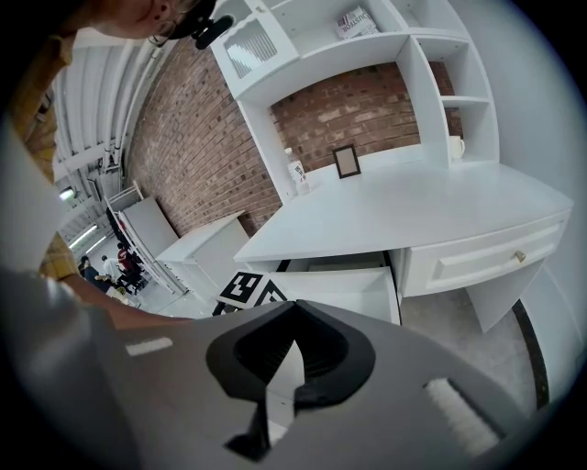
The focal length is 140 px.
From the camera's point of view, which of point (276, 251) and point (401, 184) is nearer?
point (276, 251)

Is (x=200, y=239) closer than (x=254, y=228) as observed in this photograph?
Yes

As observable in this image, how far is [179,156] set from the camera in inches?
39.36

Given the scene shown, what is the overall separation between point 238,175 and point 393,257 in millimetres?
1050

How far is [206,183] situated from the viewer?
1078 mm

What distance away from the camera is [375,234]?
22.6 cm

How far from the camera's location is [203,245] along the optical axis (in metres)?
0.751

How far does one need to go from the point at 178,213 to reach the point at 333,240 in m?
2.036

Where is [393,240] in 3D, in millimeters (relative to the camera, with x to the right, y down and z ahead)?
(157, 14, 196)

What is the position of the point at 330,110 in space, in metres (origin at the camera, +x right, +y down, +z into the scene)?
(0.180, -0.624, 0.565)

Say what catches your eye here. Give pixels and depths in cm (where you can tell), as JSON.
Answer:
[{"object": "drawer", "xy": [344, 287], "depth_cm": 35.3}, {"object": "knob", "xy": [518, 258]}, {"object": "bottle", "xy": [295, 173], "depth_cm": 58.8}]

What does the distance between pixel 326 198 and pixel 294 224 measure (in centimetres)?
17.3

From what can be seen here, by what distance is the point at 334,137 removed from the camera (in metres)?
0.640

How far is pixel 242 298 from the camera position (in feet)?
0.584

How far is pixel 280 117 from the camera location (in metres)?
0.653

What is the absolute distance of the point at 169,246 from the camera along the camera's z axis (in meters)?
1.573

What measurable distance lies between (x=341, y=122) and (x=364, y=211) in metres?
0.592

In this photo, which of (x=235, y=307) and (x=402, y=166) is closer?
(x=235, y=307)
